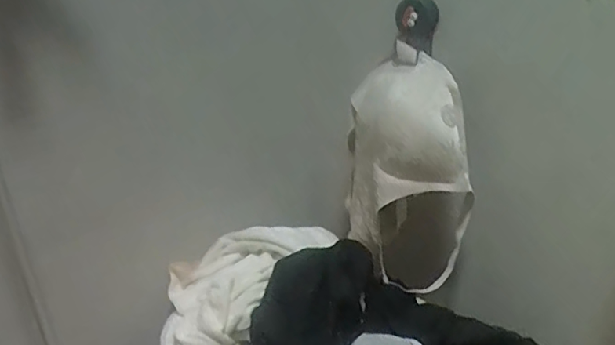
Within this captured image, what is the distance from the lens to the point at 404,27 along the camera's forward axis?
2.576 feet

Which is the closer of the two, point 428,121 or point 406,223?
point 428,121

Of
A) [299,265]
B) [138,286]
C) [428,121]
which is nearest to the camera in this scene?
[428,121]

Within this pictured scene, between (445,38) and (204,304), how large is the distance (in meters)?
0.502

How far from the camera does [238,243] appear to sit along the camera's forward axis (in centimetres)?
87.1

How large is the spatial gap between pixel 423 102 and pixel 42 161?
1.708ft

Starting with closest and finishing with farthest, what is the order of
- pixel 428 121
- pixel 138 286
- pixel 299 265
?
pixel 428 121 < pixel 299 265 < pixel 138 286

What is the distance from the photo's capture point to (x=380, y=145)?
29.69 inches

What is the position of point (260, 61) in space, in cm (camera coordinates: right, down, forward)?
(-7.0, -16.4, 80.5)

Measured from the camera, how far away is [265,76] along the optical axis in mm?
857

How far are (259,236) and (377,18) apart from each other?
436 mm

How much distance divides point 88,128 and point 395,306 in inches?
20.10

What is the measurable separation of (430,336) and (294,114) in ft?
1.525

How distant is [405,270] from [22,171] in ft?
1.889

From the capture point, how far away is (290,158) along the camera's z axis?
108.7cm

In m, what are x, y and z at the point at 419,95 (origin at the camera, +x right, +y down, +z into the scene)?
(0.148, -0.102, 0.722)

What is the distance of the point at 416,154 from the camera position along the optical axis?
0.734m

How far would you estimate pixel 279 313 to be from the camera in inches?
29.73

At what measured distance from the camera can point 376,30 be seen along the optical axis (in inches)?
38.60

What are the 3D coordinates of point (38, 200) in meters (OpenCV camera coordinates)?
(-0.394, 0.041, 0.801)

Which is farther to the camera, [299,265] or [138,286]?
[138,286]

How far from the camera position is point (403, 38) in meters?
0.797

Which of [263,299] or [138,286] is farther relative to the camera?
[138,286]
